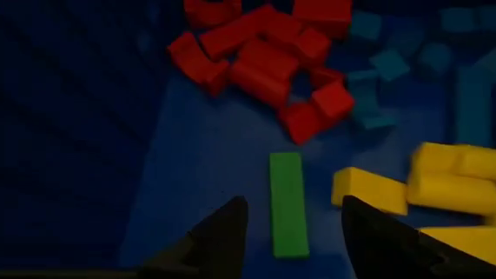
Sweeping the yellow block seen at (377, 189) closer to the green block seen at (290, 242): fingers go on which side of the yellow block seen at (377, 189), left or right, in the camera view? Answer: right
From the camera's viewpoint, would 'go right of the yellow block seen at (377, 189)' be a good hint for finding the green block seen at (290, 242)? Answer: no
